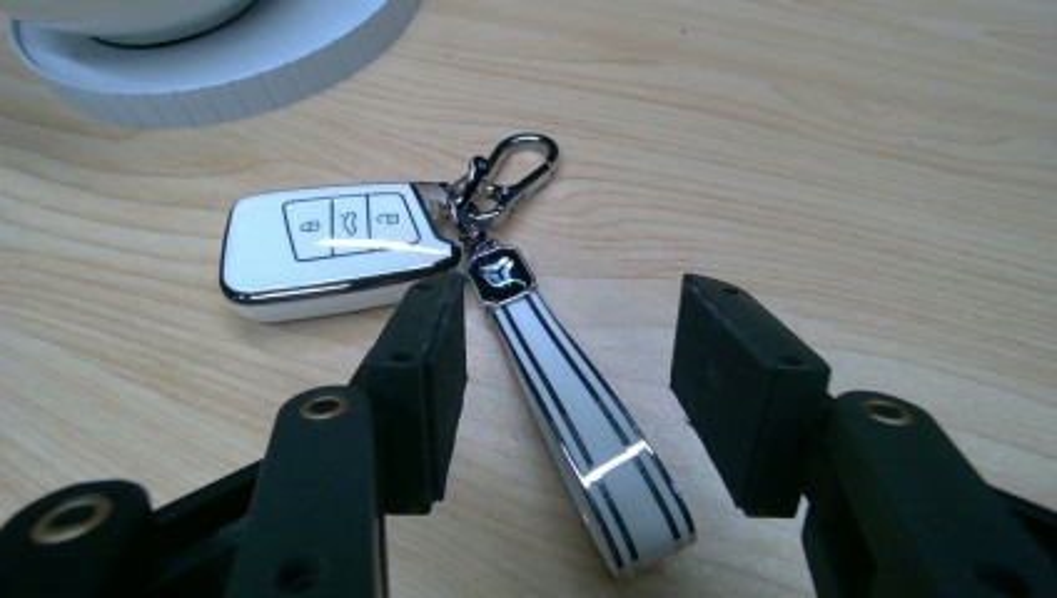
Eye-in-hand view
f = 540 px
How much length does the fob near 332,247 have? 6 cm.
